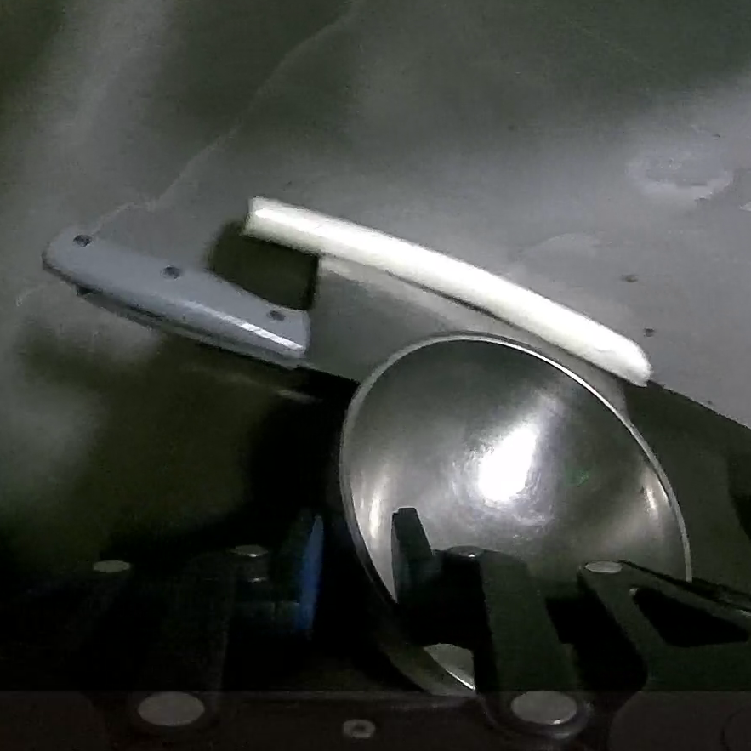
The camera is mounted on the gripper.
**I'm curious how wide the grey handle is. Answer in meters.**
About 0.025 m.

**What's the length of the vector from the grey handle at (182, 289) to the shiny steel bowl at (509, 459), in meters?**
About 0.134 m.

